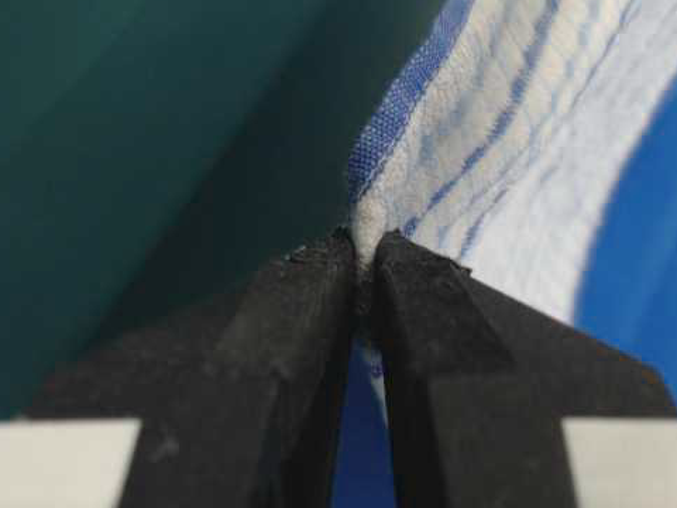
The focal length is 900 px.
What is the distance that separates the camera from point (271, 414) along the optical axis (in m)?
0.088

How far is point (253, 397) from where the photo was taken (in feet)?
0.297

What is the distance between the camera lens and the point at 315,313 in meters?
0.113

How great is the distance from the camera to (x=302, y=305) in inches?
4.53

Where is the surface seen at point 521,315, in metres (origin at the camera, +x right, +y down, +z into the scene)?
(0.023, 0.008, 0.113)

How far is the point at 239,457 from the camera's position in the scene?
82mm

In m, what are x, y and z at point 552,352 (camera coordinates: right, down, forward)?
(0.023, 0.011, 0.097)

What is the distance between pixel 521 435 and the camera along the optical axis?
0.280 ft

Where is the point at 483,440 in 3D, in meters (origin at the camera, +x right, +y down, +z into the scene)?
(0.014, 0.018, 0.085)

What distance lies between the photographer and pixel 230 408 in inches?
3.53

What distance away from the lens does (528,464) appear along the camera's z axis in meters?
0.079

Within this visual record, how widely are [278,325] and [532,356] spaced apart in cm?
3.1

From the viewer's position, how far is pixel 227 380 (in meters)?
0.093
